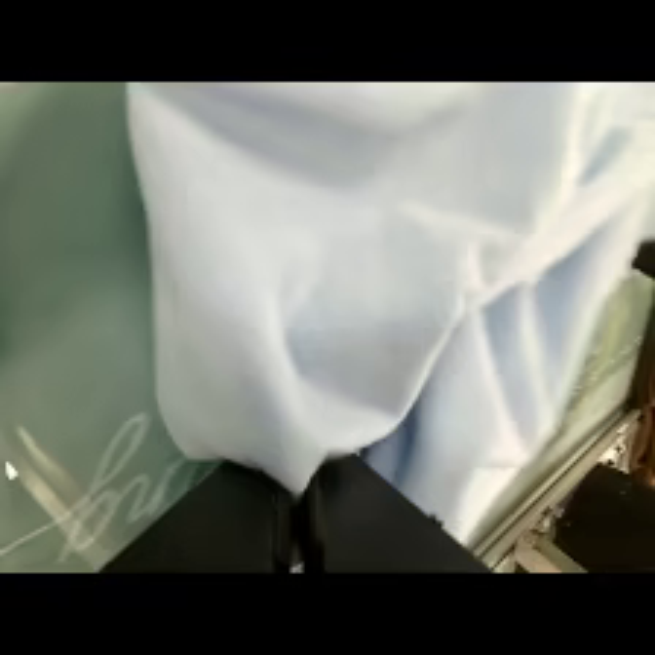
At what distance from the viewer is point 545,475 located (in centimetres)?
53.8

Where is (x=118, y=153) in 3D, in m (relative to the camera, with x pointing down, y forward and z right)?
(-0.045, 0.172, -0.046)

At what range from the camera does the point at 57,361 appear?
0.182 metres

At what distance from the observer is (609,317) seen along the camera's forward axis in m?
0.533

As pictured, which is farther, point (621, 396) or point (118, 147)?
point (621, 396)

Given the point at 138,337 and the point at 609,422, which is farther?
the point at 609,422

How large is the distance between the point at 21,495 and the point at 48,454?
0.49 inches

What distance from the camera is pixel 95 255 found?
17.8 centimetres

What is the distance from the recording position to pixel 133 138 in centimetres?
17.7

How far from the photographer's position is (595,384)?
0.563 metres

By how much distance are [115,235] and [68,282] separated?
0.017 meters

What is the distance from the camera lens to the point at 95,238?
0.176 meters

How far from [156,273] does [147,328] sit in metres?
0.017

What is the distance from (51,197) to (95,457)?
0.077 meters

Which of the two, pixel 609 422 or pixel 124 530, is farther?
pixel 609 422

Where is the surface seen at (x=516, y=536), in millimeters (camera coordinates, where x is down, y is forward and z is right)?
(146, 518, 155)

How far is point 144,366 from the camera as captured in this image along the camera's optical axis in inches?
7.99

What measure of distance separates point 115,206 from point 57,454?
70mm

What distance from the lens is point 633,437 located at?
68.5cm

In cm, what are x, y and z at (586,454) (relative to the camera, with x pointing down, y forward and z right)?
(9.9, 59.7, 23.9)

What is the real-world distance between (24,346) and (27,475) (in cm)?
3.7
